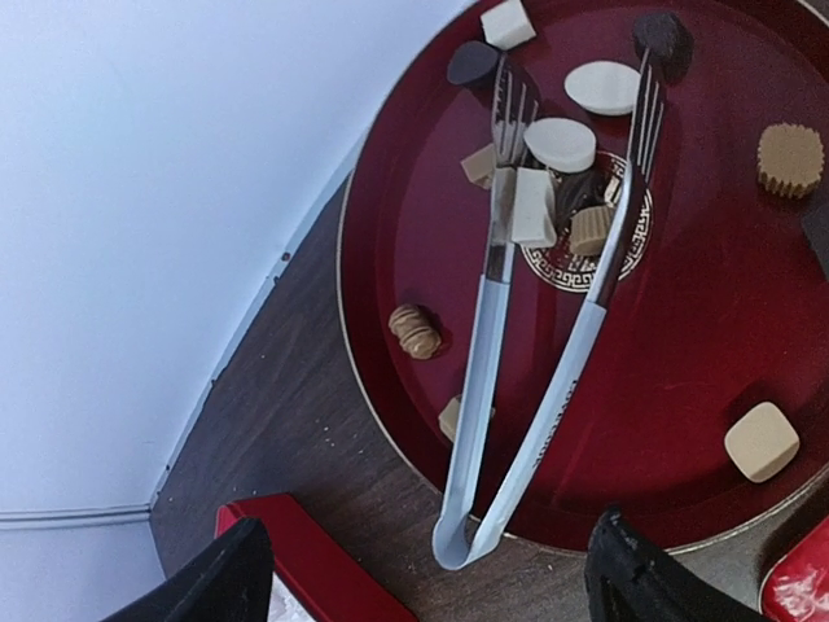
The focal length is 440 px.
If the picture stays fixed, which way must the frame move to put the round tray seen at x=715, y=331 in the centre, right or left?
right
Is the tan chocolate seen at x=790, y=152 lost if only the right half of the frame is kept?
no
